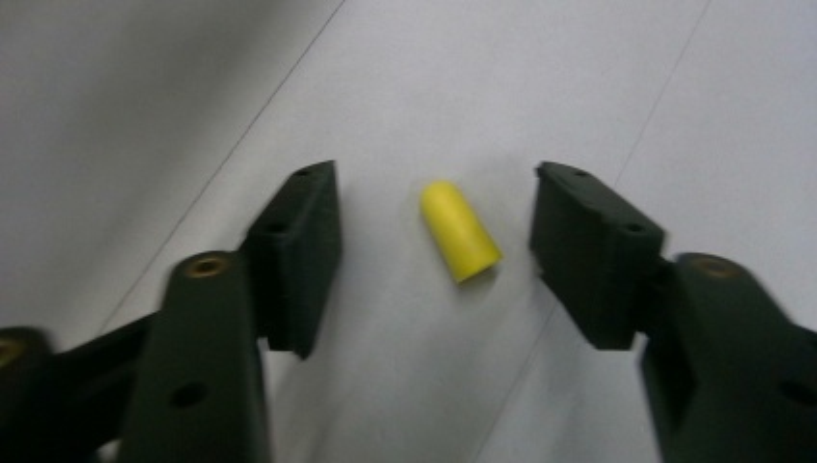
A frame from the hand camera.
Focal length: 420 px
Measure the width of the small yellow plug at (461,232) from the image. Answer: 11 millimeters.
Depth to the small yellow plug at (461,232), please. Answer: 97 millimeters.
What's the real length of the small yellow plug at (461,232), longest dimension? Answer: 24 millimeters.
